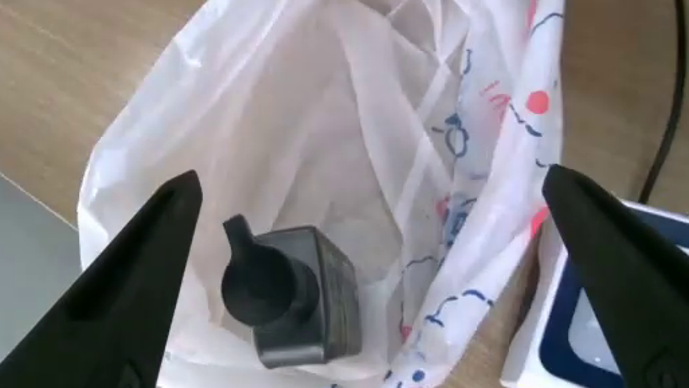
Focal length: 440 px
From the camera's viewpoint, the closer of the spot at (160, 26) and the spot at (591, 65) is the spot at (591, 65).
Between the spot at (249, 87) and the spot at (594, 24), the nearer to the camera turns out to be the spot at (249, 87).
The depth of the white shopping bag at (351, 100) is 315 millimetres.
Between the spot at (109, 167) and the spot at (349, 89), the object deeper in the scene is the spot at (349, 89).
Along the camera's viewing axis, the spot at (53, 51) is 408 millimetres out.
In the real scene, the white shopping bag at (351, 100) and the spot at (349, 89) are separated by 9 millimetres, point to point.
